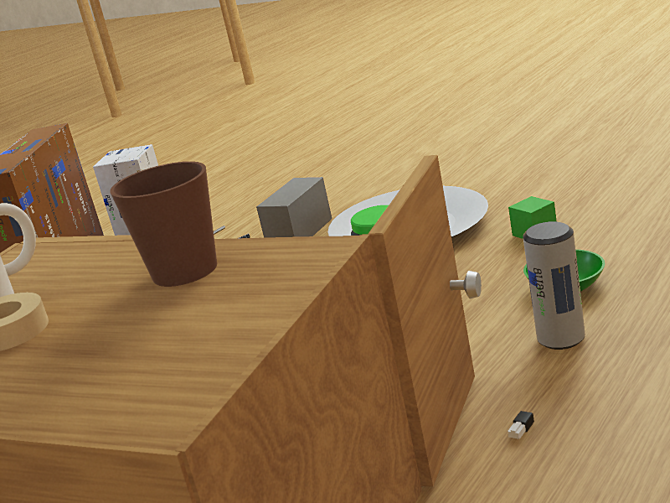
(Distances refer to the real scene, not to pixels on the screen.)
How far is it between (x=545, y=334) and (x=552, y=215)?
32.0 centimetres

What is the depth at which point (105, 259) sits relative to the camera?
2.769 ft

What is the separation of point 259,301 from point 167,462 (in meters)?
0.184

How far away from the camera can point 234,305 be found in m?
0.699

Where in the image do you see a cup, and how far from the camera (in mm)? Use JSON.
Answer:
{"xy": [170, 220], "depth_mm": 726}

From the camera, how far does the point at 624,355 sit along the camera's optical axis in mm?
1007

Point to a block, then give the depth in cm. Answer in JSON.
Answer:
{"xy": [296, 209], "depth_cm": 145.4}

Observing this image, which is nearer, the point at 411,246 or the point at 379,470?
the point at 379,470

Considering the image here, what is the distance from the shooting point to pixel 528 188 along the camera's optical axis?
150.2 cm

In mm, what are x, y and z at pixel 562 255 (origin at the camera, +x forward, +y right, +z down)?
(995, 239, 4)

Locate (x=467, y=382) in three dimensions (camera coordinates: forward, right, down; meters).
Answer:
(0.994, 0.139, 0.137)

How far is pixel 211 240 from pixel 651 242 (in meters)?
0.699

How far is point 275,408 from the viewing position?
0.626 m

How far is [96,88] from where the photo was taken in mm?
3071

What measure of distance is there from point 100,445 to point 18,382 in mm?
129

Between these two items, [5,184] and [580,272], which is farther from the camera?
[580,272]

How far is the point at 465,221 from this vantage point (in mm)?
1401

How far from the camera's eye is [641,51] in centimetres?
212.0

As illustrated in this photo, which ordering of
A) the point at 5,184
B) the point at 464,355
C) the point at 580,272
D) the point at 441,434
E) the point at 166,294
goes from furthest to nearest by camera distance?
the point at 580,272
the point at 5,184
the point at 464,355
the point at 441,434
the point at 166,294
